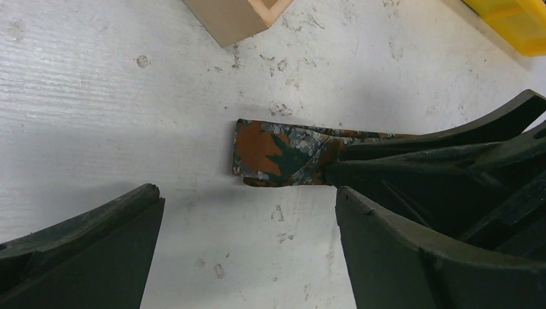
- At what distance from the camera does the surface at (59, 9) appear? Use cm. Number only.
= 15.1
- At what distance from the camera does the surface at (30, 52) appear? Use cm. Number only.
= 14.5
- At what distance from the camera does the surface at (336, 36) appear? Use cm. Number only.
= 26.3
